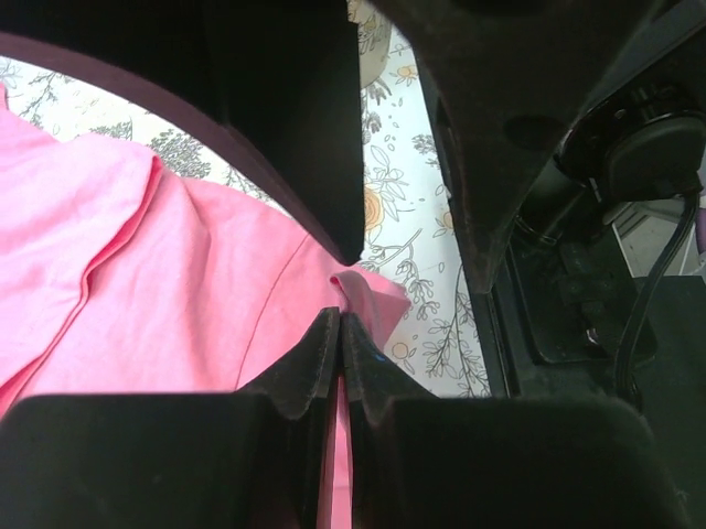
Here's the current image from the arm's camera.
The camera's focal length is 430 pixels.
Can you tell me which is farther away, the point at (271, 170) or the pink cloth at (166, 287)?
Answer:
pink cloth at (166, 287)
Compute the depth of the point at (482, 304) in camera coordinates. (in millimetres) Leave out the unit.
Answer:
255
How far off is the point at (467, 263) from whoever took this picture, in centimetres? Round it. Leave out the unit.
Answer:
12
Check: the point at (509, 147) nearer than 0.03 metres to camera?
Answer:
nope
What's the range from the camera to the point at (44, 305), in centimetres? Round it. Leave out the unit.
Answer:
24
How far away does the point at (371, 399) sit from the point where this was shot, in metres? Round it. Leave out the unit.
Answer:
0.07
